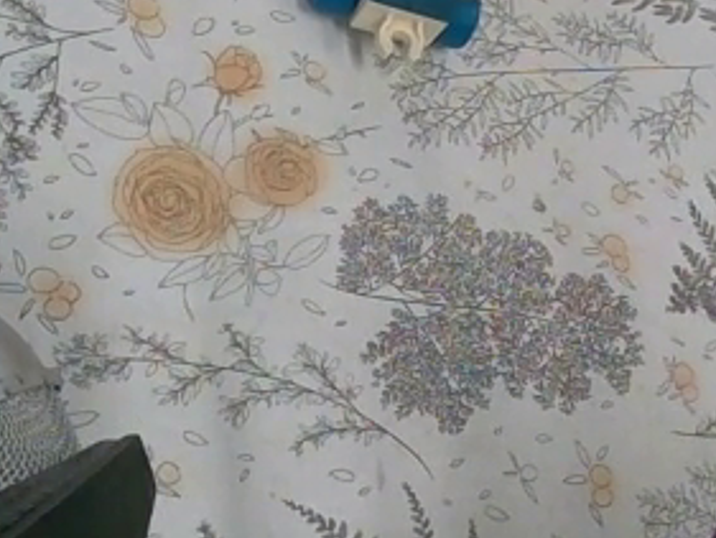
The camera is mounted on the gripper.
The distance from the camera to point (108, 391) comes out to 35.4cm.
The distance from the camera to point (230, 246) comes out to 38.3cm.
The distance from the camera to point (414, 256) comes out to 40.8cm.
The distance from the camera to point (80, 29) comes out to 38.9cm.
The distance from the camera to point (704, 455) comes out to 42.9cm.
